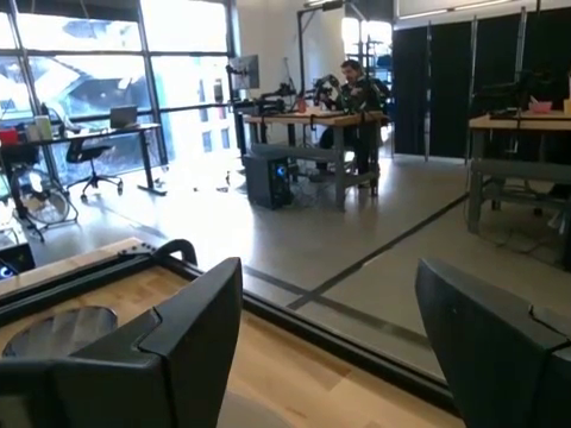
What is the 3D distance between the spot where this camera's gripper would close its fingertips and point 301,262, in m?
2.514

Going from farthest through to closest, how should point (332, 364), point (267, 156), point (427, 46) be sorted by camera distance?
point (427, 46) → point (267, 156) → point (332, 364)

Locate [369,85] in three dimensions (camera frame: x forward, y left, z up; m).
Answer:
(3.596, -0.794, 1.217)

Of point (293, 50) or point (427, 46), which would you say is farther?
point (427, 46)

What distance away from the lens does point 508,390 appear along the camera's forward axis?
0.217ft

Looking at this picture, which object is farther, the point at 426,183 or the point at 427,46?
the point at 427,46

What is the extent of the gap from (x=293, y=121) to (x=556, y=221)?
221.9cm

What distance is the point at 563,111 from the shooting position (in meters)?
2.352

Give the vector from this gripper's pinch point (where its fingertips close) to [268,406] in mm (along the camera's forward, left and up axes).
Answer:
(287, 32, -179)

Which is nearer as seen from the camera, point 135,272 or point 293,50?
point 135,272

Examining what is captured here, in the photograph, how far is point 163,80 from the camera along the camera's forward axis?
491.8 cm

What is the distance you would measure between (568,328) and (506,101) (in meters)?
3.190

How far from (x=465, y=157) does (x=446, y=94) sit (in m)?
0.832

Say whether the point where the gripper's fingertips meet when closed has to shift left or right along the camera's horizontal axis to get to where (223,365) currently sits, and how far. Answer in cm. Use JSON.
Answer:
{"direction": "left", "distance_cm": 2.9}

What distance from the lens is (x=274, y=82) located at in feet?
14.532

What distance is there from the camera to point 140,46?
185.58 inches

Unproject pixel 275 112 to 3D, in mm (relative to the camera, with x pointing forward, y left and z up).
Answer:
(3925, 98, 1033)

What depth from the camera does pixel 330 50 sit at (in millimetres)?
4370

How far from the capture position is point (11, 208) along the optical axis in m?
3.631

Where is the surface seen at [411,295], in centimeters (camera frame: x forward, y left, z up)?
(209.0, -68.9, -44.6)

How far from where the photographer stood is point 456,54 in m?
4.543

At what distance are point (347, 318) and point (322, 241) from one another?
0.982m

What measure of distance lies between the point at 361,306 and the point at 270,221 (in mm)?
1495

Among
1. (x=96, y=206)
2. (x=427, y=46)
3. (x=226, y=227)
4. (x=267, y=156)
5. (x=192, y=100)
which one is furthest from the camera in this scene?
(x=192, y=100)

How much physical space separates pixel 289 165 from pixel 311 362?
135.72 inches

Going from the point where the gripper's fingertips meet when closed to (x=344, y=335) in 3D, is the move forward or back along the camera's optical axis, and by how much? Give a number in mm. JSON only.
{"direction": "forward", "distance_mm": 360}

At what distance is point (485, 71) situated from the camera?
436.4 cm
